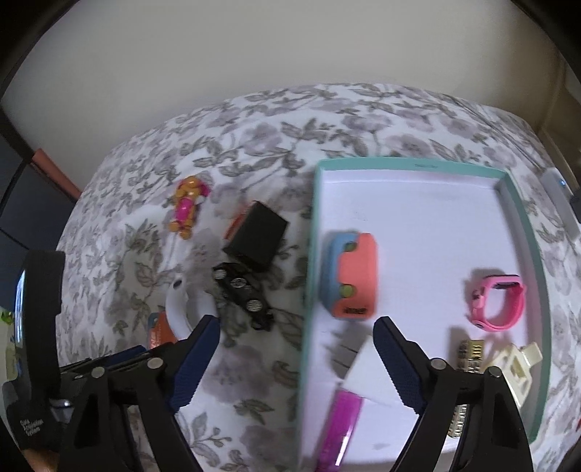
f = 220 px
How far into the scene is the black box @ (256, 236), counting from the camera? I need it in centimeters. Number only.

18.5

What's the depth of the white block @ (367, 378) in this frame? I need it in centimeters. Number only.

12.6

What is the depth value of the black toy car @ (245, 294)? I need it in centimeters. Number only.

17.1

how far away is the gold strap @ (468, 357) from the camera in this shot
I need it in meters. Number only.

0.116

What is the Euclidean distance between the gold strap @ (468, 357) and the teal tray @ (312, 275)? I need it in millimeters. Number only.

141

